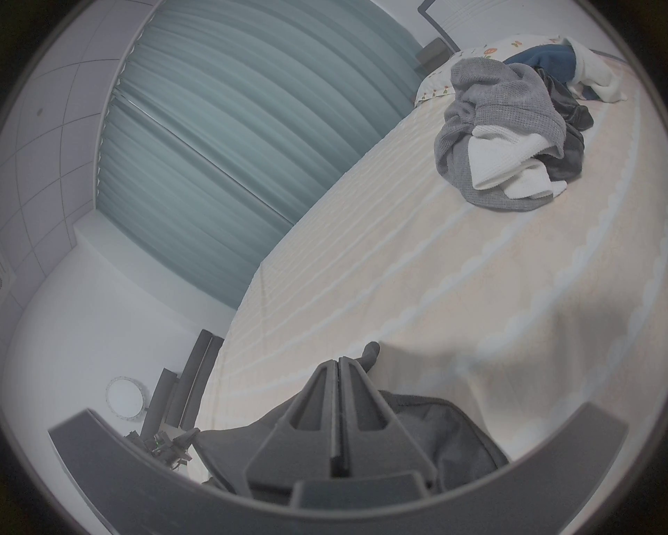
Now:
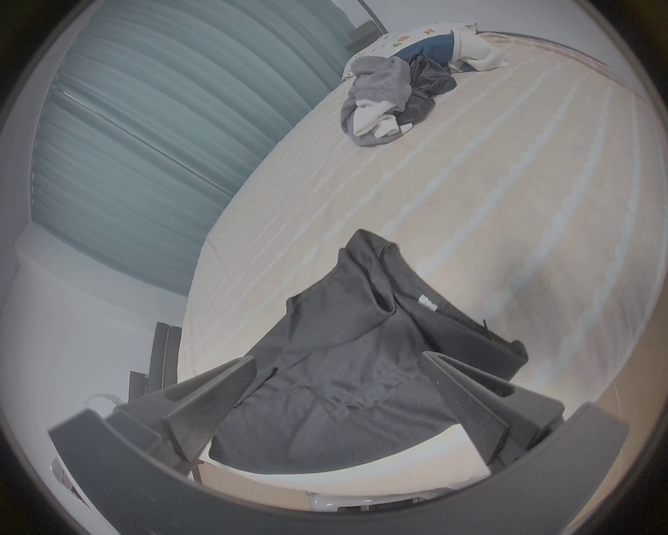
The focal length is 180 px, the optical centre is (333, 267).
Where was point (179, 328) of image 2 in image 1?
[221, 340]
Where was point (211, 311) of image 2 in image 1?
[240, 367]
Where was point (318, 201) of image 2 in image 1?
[396, 295]
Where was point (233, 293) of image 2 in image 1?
[263, 368]
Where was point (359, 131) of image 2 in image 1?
[483, 182]
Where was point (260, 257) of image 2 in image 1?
[300, 342]
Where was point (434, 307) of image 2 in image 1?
out of view
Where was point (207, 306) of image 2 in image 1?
[239, 356]
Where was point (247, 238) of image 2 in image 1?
[292, 297]
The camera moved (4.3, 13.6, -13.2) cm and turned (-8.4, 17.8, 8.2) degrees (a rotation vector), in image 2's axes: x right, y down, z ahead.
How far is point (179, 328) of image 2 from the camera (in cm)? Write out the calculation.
Match in image 1: (221, 340)
Lens distortion: too large to triangulate
Depth by eye ≈ 171.2 cm
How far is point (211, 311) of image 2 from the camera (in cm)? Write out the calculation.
Match in image 1: (240, 367)
Lens distortion: too large to triangulate
Depth by eye ≈ 55.0 cm
